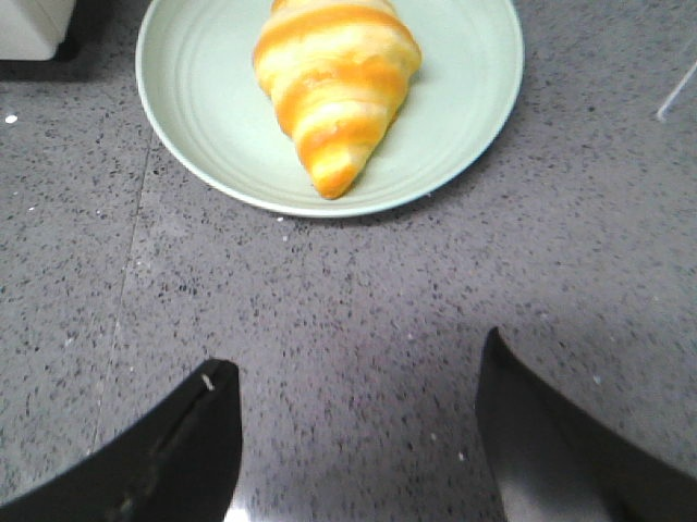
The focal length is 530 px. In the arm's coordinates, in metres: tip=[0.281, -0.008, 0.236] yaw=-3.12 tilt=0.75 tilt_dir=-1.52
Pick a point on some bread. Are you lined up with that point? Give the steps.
Bread: pixel (334, 60)
Spot straight below the gripper: (368, 433)
Gap right in the image ≈ -0.010 m
Gap up in the image ≈ 0.159 m
Image right, in the arm's axes = (cos(yaw), sin(yaw)) = (cos(-3.12), sin(-3.12)) = (-1.000, -0.022)
Image up, in the arm's axes = (-sin(yaw), cos(yaw)) = (0.022, -1.000)
Move = gap right * image right + gap up * image up = -0.010 * (-1.000, -0.022) + 0.159 * (0.022, -1.000) = (0.013, -0.159) m
Target = tip + move = (0.281, -0.008) + (0.013, -0.159) = (0.294, -0.167) m
Distance to move = sqrt(0.013^2 + (-0.159)^2) = 0.160 m
Lined up (within 0.02 m)? 0.160 >= 0.02, so no
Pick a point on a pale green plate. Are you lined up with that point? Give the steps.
Pale green plate: pixel (209, 111)
Spot straight below the gripper: (368, 433)
Gap right in the image ≈ -0.078 m
Gap up in the image ≈ 0.164 m
Image right, in the arm's axes = (cos(yaw), sin(yaw)) = (cos(-3.12), sin(-3.12)) = (-1.000, -0.022)
Image up, in the arm's axes = (-sin(yaw), cos(yaw)) = (0.022, -1.000)
Move = gap right * image right + gap up * image up = -0.078 * (-1.000, -0.022) + 0.164 * (0.022, -1.000) = (0.082, -0.162) m
Target = tip + move = (0.281, -0.008) + (0.082, -0.162) = (0.363, -0.170) m
Distance to move = sqrt(0.082^2 + (-0.162)^2) = 0.182 m
Lined up (within 0.02 m)? 0.182 >= 0.02, so no
